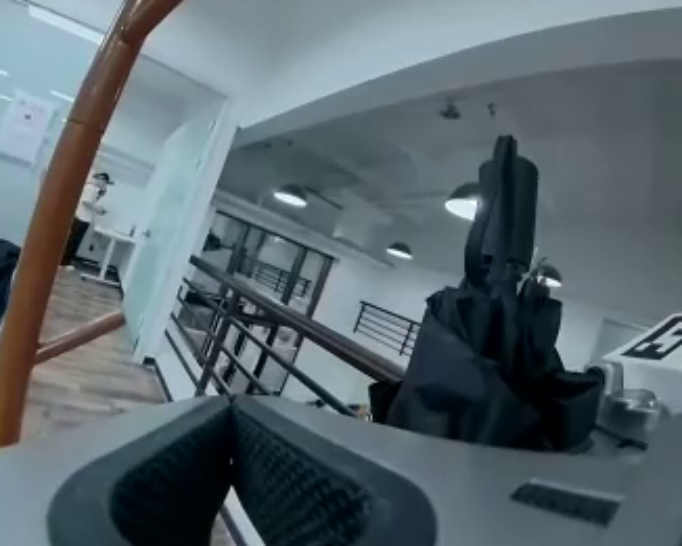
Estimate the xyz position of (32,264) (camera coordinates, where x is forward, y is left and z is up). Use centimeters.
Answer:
(16.0, 22.4, 0.1)

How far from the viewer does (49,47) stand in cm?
126.3

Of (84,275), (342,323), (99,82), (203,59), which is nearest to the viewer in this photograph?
(99,82)

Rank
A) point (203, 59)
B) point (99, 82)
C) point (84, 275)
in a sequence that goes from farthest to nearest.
point (84, 275)
point (203, 59)
point (99, 82)

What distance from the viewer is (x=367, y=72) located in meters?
1.573

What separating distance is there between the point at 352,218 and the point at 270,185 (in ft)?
5.461

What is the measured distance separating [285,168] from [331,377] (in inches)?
191.80

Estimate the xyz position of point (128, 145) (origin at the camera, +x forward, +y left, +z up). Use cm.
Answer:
(409.0, 337.0, 212.3)

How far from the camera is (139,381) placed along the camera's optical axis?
2.051m

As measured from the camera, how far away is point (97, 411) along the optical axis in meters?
1.464

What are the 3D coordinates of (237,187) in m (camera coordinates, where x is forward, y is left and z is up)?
(5.417, 1.836, 1.582)

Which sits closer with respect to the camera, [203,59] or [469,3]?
[469,3]

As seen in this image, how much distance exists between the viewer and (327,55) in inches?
73.78

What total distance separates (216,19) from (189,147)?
4.182ft

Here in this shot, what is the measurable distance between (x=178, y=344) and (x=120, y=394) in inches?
36.03

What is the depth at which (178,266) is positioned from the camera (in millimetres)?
2401

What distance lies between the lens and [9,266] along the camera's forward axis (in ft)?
3.072

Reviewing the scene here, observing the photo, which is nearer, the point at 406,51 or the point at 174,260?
the point at 406,51

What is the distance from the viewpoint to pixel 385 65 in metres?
1.484

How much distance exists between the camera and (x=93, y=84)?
159 millimetres

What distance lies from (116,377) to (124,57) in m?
2.493

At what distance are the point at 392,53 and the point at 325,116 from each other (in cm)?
67.4

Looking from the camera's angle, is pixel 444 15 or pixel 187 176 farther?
pixel 187 176
